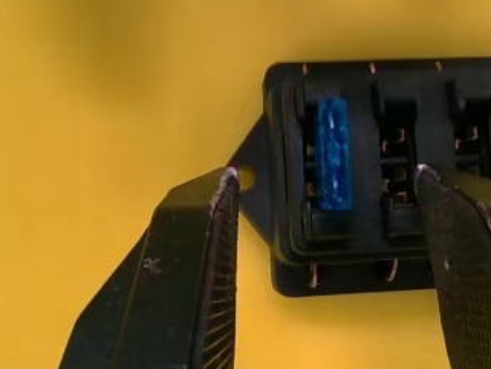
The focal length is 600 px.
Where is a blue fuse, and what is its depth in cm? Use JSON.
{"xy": [331, 109], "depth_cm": 12.1}
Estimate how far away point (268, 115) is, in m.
0.129
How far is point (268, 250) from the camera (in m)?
0.134
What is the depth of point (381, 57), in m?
0.145
